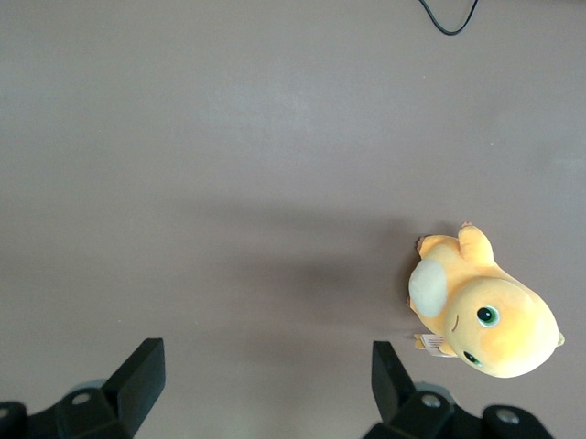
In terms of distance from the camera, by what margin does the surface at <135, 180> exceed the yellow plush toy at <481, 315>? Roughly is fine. 13 cm.
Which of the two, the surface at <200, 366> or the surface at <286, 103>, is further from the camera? The surface at <200, 366>.
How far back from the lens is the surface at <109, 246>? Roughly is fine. 59 cm.
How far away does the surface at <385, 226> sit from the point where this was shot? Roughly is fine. 59 cm.
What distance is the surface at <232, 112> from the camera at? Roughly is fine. 55 cm.
